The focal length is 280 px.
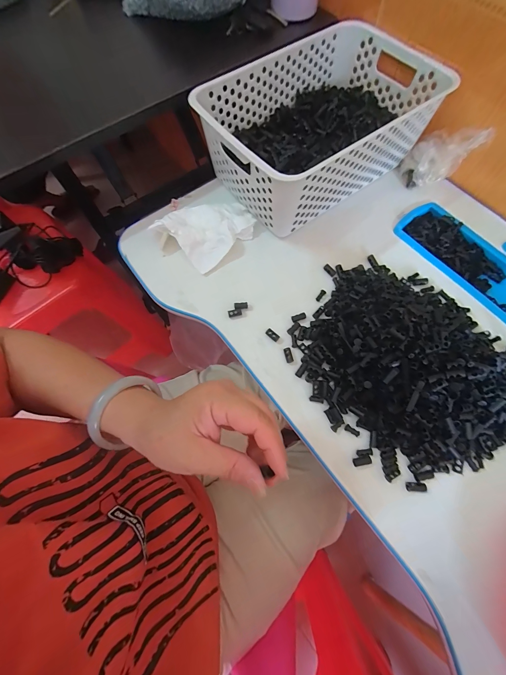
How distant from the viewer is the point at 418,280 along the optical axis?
381 mm

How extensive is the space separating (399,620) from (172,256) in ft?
2.99

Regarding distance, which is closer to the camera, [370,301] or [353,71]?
[370,301]

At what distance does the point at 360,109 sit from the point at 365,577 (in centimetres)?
108.2

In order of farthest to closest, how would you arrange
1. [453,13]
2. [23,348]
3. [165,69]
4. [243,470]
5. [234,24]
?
[165,69]
[234,24]
[453,13]
[23,348]
[243,470]

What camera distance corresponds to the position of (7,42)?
509mm

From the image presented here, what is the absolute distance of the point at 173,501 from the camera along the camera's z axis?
0.29 metres

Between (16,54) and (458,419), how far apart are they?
37.00 inches

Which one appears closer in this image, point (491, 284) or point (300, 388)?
point (300, 388)

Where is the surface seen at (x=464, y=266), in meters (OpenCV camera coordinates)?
(0.303, -0.102, 0.399)

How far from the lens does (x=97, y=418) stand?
0.24m

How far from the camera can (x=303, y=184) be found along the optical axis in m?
0.32

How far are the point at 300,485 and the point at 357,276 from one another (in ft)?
1.01

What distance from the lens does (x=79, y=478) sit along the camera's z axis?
0.773ft

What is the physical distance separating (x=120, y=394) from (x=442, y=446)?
32.4 cm

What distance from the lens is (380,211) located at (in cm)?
43.0

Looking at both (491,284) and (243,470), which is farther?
(491,284)

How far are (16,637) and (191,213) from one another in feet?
1.42

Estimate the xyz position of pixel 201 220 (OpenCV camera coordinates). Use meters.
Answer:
(-0.075, -0.170, 0.405)

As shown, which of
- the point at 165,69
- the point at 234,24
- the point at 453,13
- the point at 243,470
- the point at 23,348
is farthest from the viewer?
the point at 165,69

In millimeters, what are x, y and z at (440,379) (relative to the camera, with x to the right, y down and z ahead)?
(193, 43, 287)

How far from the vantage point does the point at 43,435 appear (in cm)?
23.2

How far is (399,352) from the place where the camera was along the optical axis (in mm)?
302
